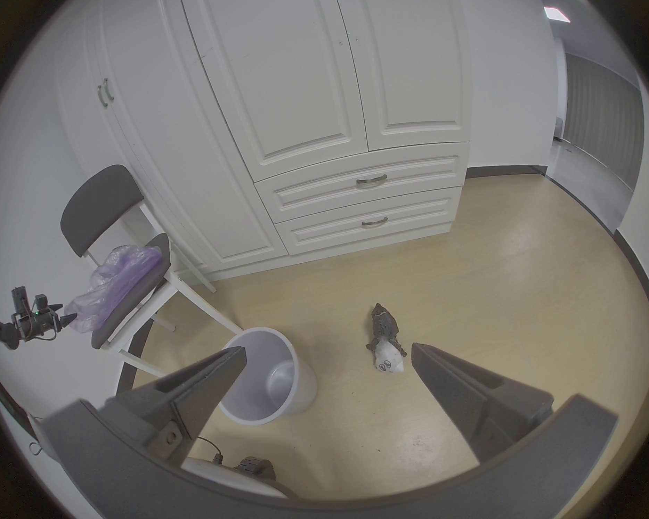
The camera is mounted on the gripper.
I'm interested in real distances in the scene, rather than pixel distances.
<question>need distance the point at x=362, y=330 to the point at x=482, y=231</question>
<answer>Around 79.5 cm</answer>
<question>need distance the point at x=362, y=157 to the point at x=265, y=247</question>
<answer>Around 54.7 cm</answer>
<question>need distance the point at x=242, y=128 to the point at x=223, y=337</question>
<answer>Around 80.2 cm</answer>
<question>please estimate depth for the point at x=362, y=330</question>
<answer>Around 59.7 cm</answer>
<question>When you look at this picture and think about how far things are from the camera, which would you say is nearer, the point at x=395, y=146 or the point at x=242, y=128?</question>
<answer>The point at x=242, y=128</answer>
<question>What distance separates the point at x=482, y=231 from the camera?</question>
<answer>Around 74.2 cm</answer>
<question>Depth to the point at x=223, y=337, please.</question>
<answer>Around 69.2 cm</answer>
